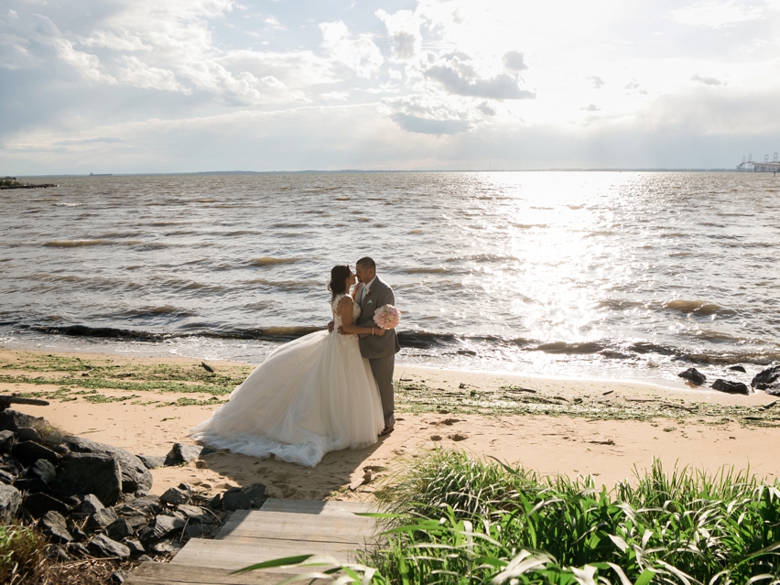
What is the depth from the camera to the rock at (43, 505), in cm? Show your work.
Edge pixels: (22, 511), (71, 507)
True size across the line of sight ≈ 37.1 cm
Size in pixels = √((71 − 22)² + (511 − 507)²) = 49 px
Focal length ≈ 590 px
Distance = focal length × true size / size in pixels = 590 × 37.1 / 49 = 446.7 cm
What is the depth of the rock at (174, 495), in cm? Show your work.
Edge pixels: (159, 497), (190, 497)
True size across the line of sight ≈ 27.4 cm
Size in pixels = 190 − 159 = 31 px
Distance = focal length × true size / size in pixels = 590 × 27.4 / 31 = 521.5 cm
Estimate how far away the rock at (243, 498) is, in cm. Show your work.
Edge pixels: (222, 499), (265, 494)
True size across the line of sight ≈ 38.6 cm
Size in pixels = √((265 − 222)² + (499 − 494)²) = 43 px
Distance = focal length × true size / size in pixels = 590 × 38.6 / 43 = 529.6 cm
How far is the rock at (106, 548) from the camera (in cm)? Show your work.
Edge pixels: (89, 539), (127, 558)
True size across the line of sight ≈ 29.6 cm
Size in pixels = √((127 − 89)² + (558 − 539)²) = 42 px
Distance = focal length × true size / size in pixels = 590 × 29.6 / 42 = 415.8 cm
